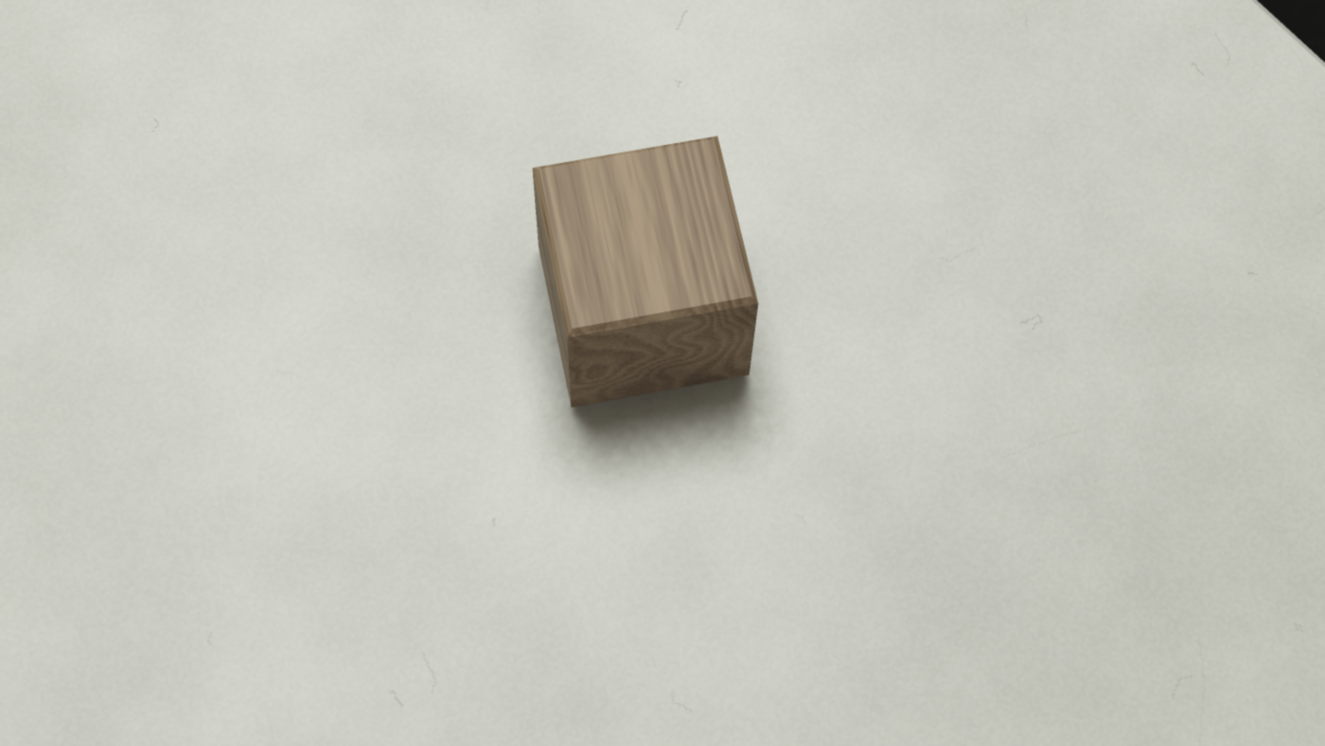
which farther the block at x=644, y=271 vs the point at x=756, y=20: point at x=756, y=20
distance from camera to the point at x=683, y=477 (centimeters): 37
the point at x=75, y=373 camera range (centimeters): 37
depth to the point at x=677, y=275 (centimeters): 35
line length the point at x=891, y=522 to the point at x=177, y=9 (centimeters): 15
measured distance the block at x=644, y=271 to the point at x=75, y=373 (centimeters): 10
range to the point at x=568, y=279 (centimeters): 35
